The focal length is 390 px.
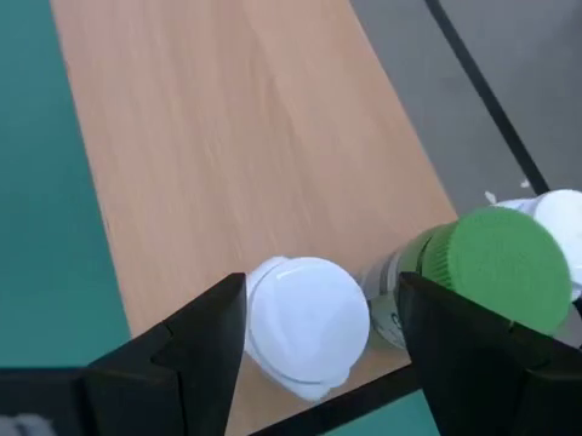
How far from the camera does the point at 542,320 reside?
0.124 m

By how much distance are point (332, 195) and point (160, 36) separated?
0.148 meters

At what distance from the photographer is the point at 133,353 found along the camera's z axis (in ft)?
0.204

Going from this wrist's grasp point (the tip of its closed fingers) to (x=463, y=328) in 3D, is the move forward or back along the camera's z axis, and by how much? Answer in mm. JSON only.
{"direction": "back", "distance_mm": 35}

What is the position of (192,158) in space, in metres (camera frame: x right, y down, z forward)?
(-0.057, -0.034, 0.224)

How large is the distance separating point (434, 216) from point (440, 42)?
1713 mm

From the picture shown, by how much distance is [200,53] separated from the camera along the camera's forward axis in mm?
248

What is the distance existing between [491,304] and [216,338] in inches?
3.54

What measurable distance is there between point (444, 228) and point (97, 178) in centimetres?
17.7

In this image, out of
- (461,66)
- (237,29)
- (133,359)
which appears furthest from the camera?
(461,66)

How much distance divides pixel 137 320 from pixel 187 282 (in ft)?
0.098

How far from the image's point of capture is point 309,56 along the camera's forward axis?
0.863 ft

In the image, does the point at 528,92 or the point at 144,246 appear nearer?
the point at 144,246

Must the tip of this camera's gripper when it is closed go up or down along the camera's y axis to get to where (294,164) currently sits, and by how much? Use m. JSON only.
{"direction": "up", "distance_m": 0.051}

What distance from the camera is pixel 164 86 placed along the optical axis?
236 mm

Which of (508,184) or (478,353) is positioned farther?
(508,184)

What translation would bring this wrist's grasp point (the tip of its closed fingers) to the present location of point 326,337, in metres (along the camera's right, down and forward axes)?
(0.003, 0.019, 0.016)

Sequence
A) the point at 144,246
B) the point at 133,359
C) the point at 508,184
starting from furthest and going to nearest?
1. the point at 508,184
2. the point at 144,246
3. the point at 133,359

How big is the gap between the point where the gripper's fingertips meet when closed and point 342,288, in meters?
0.024

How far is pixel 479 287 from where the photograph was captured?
123mm

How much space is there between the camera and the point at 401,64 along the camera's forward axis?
1.598 metres

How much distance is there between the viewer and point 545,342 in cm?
6.6

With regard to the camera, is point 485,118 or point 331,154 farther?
point 485,118

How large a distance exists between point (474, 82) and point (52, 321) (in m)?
1.758

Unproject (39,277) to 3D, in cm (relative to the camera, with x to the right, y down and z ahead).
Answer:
(-21.1, 5.0, 32.2)

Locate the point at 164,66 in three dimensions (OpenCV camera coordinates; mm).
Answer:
(-78, -94, 241)

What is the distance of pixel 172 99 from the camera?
9.22 inches
